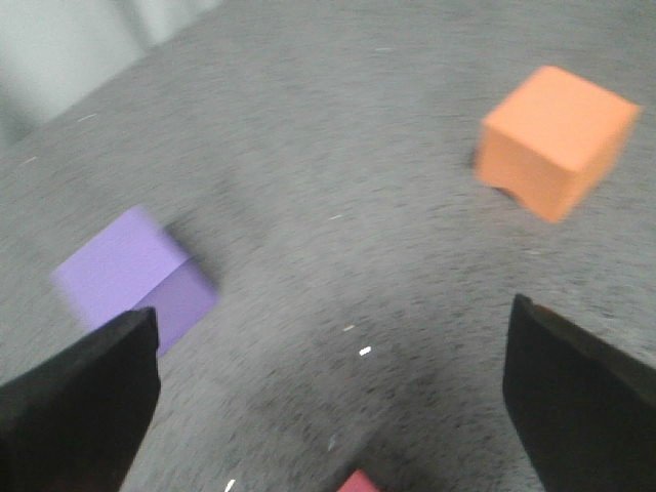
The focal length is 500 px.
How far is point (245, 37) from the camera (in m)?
0.502
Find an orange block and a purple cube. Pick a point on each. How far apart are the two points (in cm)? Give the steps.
Orange block: at (551, 140), depth ≈ 29.5 cm
Purple cube: at (130, 267), depth ≈ 30.5 cm
Offset across the image ≈ 26.1 cm
Depth offset = 30.5 − 29.5 = 1.0 cm
Straight-line distance = √(offset across the image² + depth offset²) = √(26.1² + 1.0²) = 26.1 cm
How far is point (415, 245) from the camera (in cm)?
34.5
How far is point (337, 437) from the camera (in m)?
0.291
